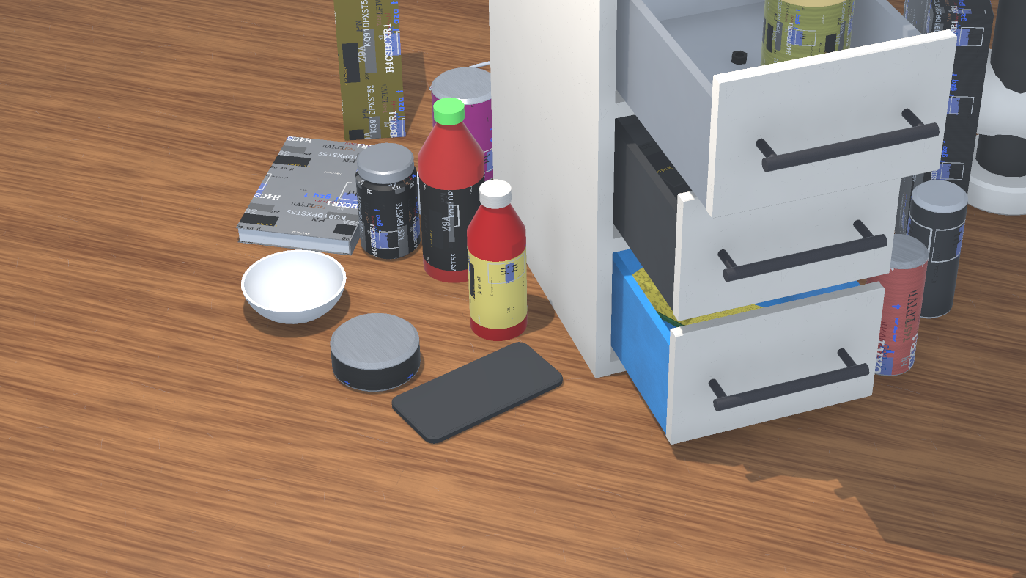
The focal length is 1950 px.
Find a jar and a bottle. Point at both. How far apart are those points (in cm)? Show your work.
Jar: pixel (388, 201), depth ~ 197.1 cm
Bottle: pixel (497, 265), depth ~ 185.5 cm
Offset across the image ~ 12.9 cm
Depth offset = 197.1 - 185.5 = 11.6 cm
Distance = sqrt(offset across the image**2 + depth offset**2) = sqrt(12.9**2 + 11.6**2) = 17.3 cm
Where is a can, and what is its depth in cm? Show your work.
Position in the image: (940, 240)
Edge pixels: (922, 318), (942, 180)
Apparent size = sqrt((942 - 922)**2 + (318 - 180)**2) = 139 px
Physical size ~ 14.0 cm
Distance = focal length * physical size / apparent size = 1950 * 14.0 / 139 = 196.4 cm
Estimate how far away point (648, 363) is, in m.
1.776
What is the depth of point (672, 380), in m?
1.716
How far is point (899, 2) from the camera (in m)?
2.443
